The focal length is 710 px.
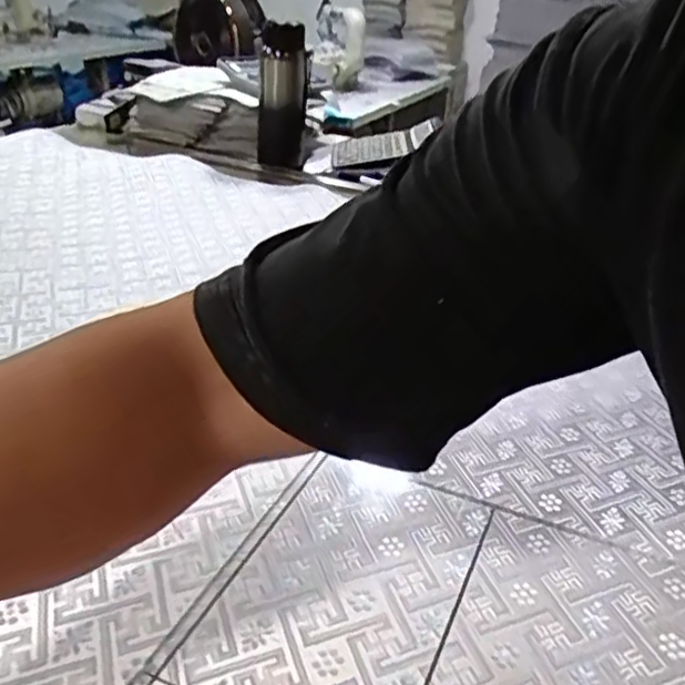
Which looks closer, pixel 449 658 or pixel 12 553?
pixel 12 553

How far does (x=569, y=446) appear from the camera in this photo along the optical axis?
0.560 meters

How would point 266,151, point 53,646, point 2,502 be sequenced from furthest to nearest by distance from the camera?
point 266,151, point 53,646, point 2,502

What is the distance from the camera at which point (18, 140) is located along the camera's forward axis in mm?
1212

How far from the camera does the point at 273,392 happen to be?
0.938 ft

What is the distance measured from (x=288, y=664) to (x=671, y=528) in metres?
0.279

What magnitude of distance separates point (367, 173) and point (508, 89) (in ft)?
3.189

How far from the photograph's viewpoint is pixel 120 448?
27.6cm

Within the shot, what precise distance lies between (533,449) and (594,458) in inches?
1.81

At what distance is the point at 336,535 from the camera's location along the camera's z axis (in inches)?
17.76

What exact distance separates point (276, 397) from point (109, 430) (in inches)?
2.58

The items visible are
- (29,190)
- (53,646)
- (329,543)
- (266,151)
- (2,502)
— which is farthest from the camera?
(266,151)

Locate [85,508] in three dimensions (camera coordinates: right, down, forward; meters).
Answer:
(-0.101, 0.065, 0.279)

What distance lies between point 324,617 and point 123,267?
0.522 m

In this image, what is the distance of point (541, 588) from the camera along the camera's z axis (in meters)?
0.426

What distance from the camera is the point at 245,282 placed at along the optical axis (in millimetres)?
297

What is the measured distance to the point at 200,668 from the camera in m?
0.363

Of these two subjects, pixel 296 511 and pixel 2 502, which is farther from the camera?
pixel 296 511

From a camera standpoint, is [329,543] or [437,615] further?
[329,543]

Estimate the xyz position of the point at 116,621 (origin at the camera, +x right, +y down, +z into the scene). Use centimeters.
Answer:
(-12.3, 15.2, 38.5)

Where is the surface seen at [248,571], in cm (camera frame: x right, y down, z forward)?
(-5.6, 13.7, 42.4)

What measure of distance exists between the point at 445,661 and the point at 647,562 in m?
0.162

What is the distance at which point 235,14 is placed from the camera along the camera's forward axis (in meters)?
2.217
